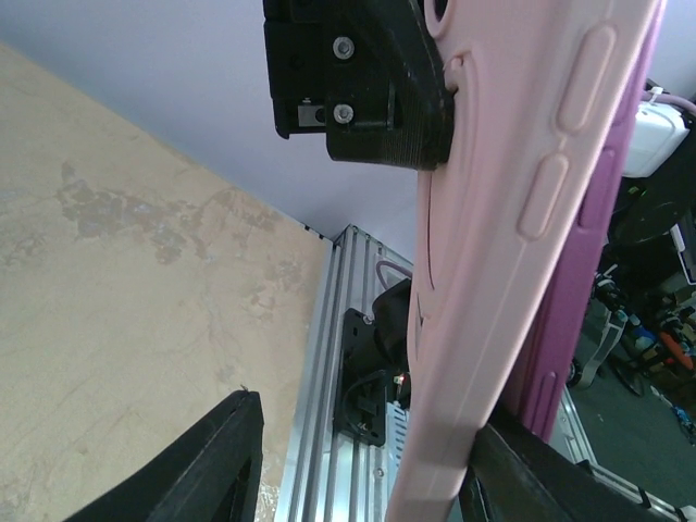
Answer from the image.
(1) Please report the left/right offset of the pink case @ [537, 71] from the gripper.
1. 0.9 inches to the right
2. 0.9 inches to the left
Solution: 1
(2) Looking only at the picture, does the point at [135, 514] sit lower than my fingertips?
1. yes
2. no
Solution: 1
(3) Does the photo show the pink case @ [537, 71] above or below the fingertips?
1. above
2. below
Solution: 1
